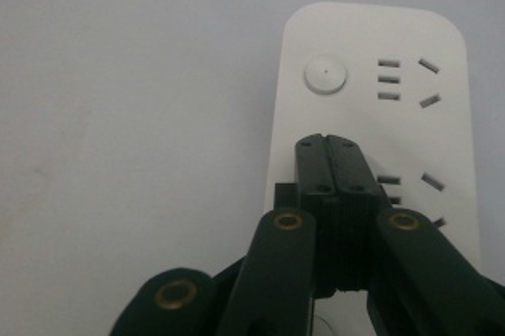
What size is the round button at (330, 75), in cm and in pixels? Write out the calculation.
True span ≈ 1.4 cm
Endpoints: (304, 75), (346, 75)
Apparent span = 346 - 304 = 42 px
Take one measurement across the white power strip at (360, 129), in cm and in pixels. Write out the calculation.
True span ≈ 6.5 cm
Endpoints: (274, 119), (472, 142)
Apparent span = √((472 - 274)² + (142 - 119)²) = 199 px
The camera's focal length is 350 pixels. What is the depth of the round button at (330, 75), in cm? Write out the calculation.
Distance = focal length · true span / apparent span = 350 · 1.4 / 42 = 11.7 cm
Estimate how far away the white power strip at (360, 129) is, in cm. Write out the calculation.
Distance = focal length · true span / apparent span = 350 · 6.5 / 199 = 11.4 cm
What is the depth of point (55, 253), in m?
0.132
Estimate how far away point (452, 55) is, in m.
0.122
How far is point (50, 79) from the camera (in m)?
0.152
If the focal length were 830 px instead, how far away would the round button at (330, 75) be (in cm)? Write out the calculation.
Distance = focal length · true span / apparent span = 830 · 1.4 / 42 = 27.7 cm
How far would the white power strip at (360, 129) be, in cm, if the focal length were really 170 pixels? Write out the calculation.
Distance = focal length · true span / apparent span = 170 · 6.5 / 199 = 5.6 cm
